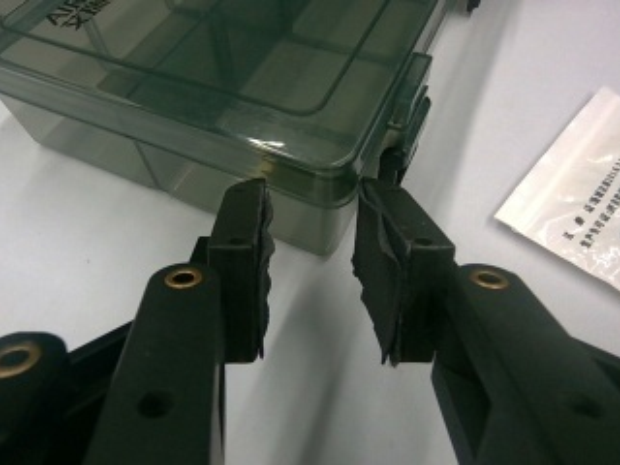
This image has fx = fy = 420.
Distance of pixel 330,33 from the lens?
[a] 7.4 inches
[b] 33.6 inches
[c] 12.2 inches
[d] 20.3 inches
[a]
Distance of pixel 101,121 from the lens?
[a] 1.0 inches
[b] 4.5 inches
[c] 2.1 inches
[b]
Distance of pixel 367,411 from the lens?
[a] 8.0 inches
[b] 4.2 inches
[b]
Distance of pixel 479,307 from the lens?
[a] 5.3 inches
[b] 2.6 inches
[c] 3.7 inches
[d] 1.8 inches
[b]
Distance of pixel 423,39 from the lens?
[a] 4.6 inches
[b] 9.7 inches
[a]
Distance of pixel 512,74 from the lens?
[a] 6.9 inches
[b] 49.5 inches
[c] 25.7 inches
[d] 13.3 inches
[a]
